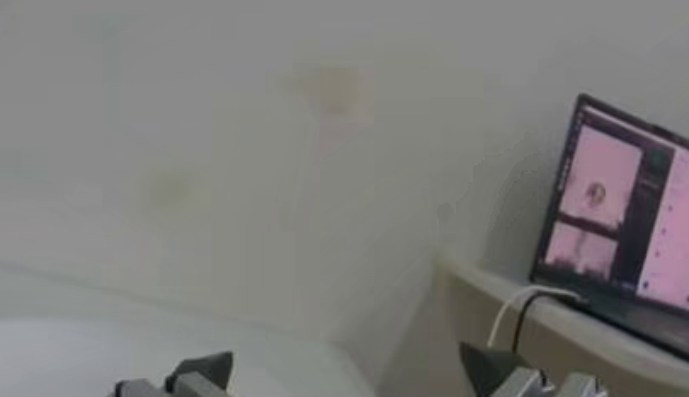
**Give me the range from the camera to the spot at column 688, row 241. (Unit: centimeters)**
83.7 centimeters

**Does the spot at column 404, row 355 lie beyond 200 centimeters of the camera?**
nope

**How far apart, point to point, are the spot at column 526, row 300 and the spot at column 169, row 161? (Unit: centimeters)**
44.6 centimeters

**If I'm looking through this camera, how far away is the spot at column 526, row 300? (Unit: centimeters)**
61.2 centimeters

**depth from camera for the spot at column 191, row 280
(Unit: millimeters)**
699 millimeters

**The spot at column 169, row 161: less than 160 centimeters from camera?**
yep

